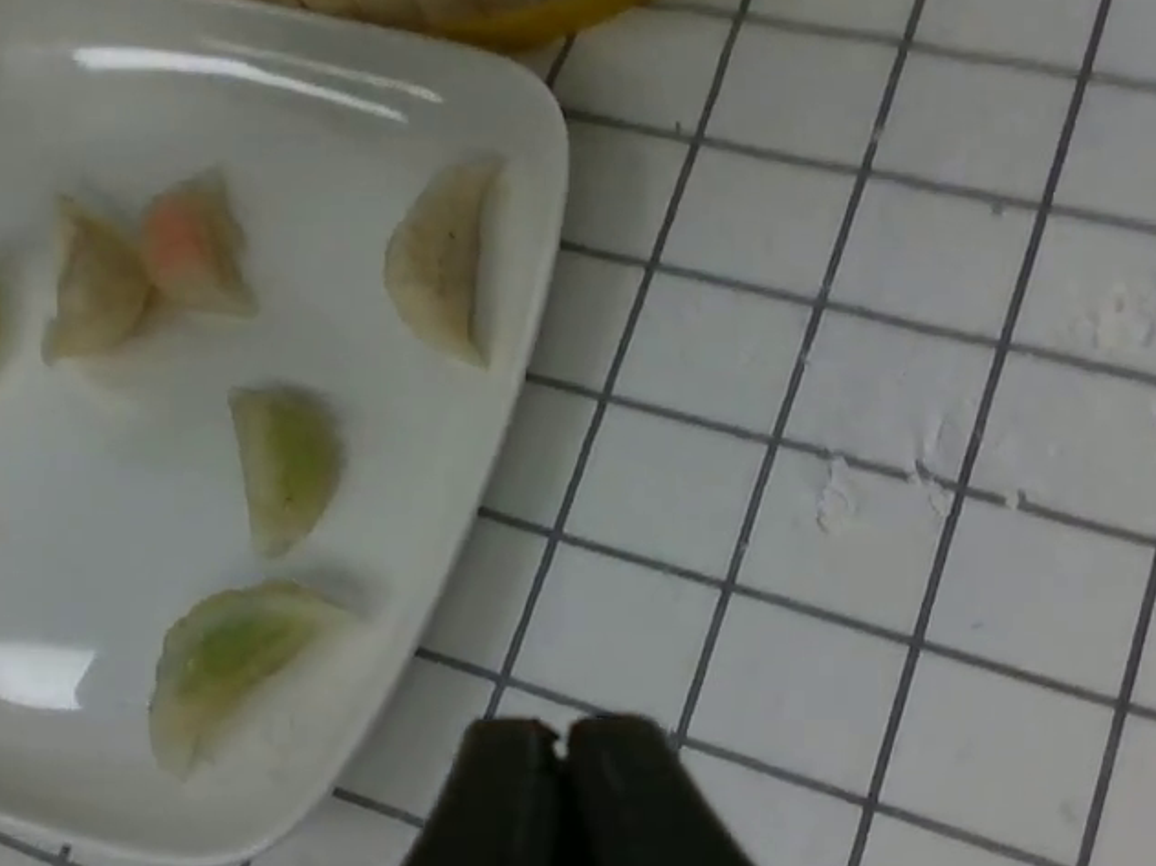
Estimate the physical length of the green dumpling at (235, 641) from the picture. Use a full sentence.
The true length of the green dumpling at (235, 641), not its pixel size, is 5 cm.
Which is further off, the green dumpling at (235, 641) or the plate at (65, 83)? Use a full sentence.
Given the green dumpling at (235, 641) and the plate at (65, 83), the farther one from the lens is the plate.
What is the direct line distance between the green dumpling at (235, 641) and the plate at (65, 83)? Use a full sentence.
The distance of the green dumpling at (235, 641) from the plate at (65, 83) is about 20 cm.
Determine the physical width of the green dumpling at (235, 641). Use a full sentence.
The real-world width of the green dumpling at (235, 641) is close to 3 cm.
